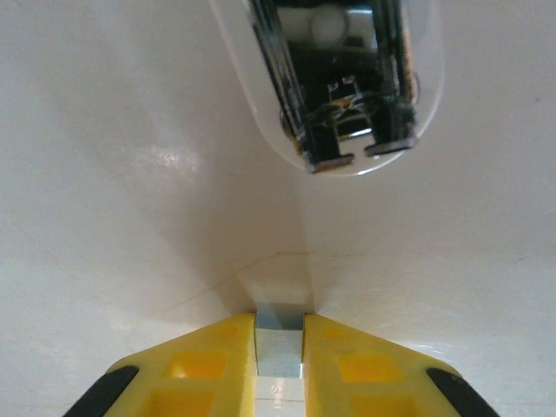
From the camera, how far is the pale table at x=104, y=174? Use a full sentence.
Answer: From the viewpoint of this photo, the pale table at x=104, y=174 is 6.8 centimeters away.
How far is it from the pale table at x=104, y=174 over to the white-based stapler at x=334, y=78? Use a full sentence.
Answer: The actual distance between the pale table at x=104, y=174 and the white-based stapler at x=334, y=78 is close to 4.8 centimeters.
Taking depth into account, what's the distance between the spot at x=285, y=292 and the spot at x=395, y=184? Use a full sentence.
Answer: Between the spot at x=285, y=292 and the spot at x=395, y=184, the distance is 3.8 centimeters.
